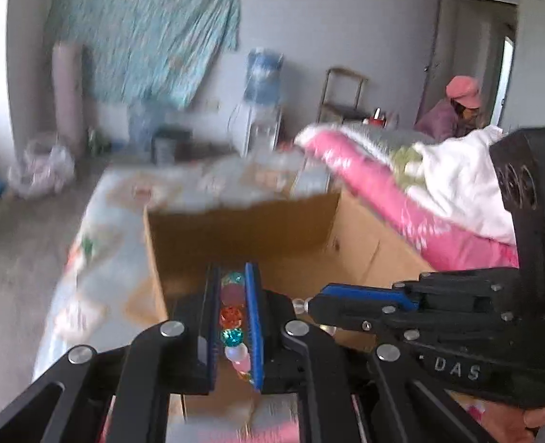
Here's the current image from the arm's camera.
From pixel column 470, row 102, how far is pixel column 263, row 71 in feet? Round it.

4 feet

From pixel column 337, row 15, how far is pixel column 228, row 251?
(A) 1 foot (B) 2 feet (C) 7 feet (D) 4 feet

C

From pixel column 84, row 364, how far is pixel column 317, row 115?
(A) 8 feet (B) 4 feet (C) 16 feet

A

